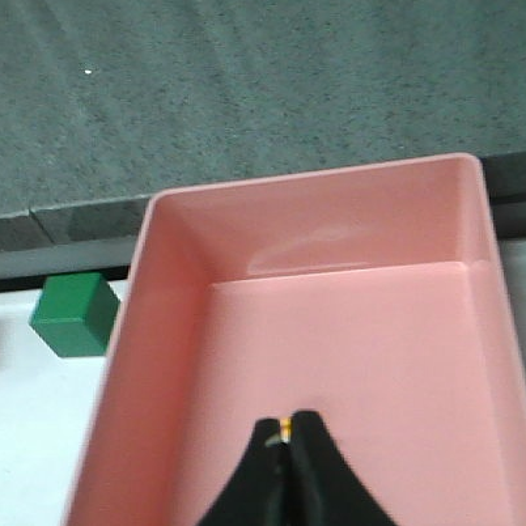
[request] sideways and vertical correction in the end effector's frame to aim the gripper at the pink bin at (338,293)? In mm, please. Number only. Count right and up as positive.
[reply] (+41, -112)
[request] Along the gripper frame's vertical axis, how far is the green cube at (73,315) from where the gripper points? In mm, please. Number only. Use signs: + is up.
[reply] -125
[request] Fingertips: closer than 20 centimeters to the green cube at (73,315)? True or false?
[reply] false
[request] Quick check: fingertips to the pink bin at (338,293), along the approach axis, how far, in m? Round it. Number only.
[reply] 0.38
